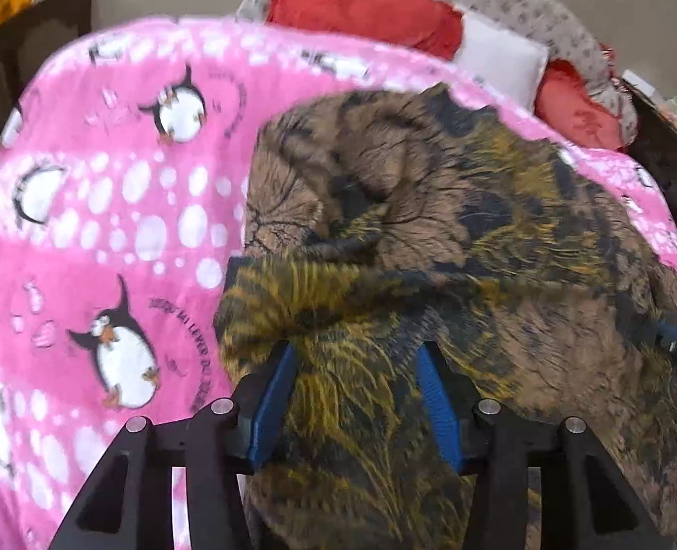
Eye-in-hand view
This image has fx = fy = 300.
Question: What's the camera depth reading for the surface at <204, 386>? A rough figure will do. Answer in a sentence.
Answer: Along the camera's viewing axis, the surface at <204, 386> is 4 inches out.

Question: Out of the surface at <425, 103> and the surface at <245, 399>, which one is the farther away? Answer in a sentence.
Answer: Between the surface at <245, 399> and the surface at <425, 103>, the one that lies farther from the camera is the surface at <425, 103>.

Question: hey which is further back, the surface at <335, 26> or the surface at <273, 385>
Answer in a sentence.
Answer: Out of the surface at <335, 26> and the surface at <273, 385>, the one further from the camera is the surface at <335, 26>.

